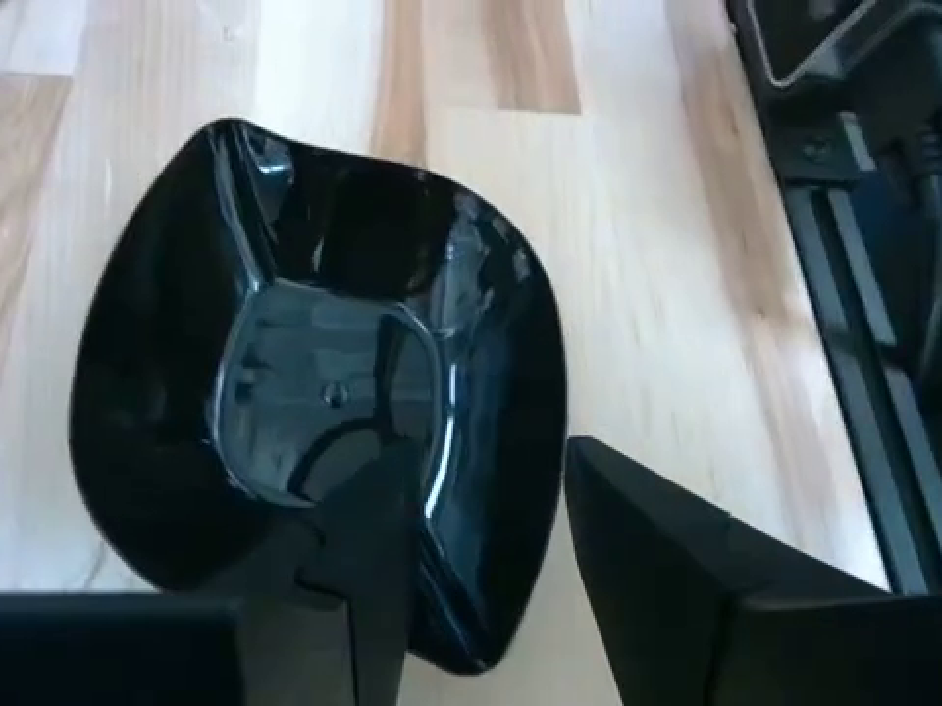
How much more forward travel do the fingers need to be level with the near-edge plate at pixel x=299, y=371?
About 2.2 centimeters
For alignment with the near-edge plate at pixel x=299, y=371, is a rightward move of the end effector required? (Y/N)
N
